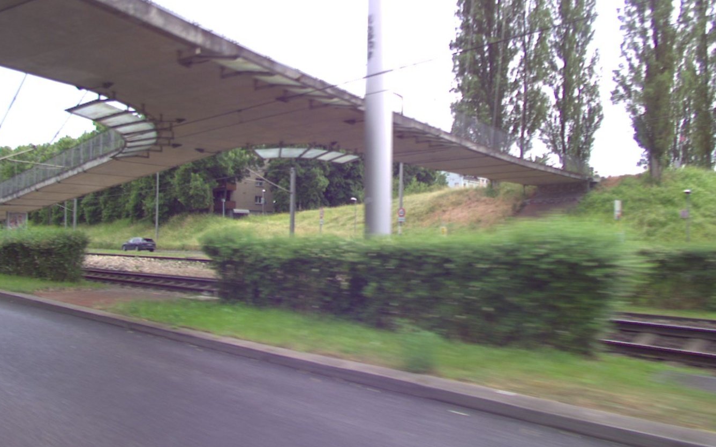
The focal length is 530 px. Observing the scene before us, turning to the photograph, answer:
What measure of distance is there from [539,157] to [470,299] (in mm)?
29223

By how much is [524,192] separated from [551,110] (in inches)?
682

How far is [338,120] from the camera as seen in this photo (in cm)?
1866

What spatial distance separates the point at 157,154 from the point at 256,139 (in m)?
5.25

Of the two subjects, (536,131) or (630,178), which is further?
(536,131)

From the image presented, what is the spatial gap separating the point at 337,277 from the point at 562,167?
107 ft

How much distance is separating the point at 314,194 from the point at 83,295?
5984 centimetres

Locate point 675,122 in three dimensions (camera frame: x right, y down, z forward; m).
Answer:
(22.23, -6.88, 38.74)

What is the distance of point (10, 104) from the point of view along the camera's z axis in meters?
34.3

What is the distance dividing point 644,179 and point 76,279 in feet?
127

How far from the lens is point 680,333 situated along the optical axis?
8.43m

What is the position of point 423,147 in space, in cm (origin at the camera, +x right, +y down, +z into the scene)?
(303, -345, 2508)

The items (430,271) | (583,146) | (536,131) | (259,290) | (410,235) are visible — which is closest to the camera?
(430,271)

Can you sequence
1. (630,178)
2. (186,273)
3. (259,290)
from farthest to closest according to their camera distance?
(630,178) → (186,273) → (259,290)

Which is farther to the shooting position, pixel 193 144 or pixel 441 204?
pixel 441 204

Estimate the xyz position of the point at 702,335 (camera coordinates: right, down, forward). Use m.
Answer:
(5.02, 1.60, 8.09)

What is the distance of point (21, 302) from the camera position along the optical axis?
33.8 feet

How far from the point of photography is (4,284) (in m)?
12.6

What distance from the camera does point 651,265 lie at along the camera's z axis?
19.2 ft

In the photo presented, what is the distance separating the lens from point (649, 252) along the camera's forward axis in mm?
5814

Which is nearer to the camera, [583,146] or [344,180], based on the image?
[583,146]

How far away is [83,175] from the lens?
27.6 m

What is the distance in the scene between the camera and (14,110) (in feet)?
112
